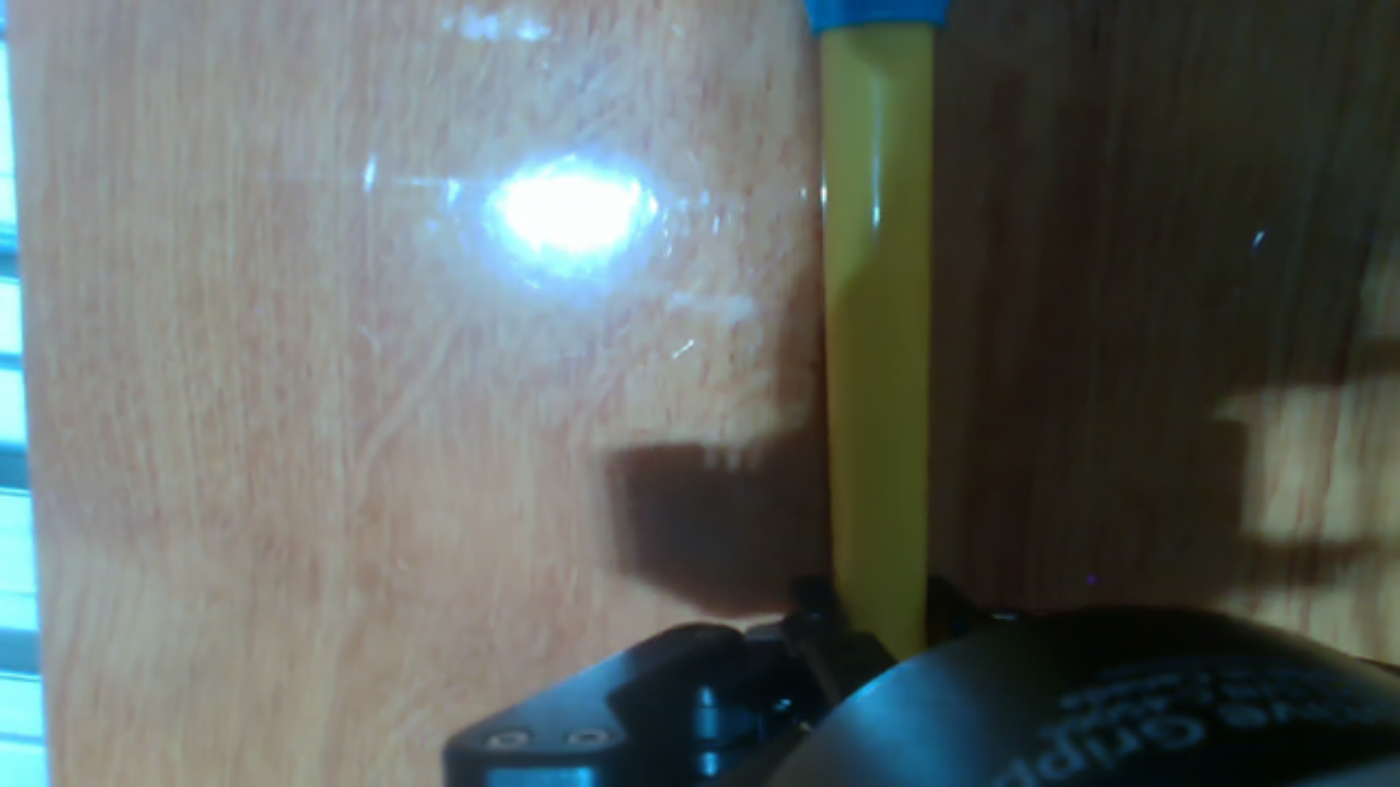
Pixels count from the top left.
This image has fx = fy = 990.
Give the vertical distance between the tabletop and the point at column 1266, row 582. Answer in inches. 0.0
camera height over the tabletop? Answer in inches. 7.7
